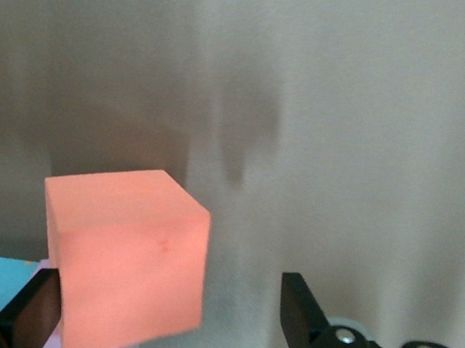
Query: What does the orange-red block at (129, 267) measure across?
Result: 6.1 centimeters.
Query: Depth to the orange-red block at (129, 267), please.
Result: 15.2 centimeters.
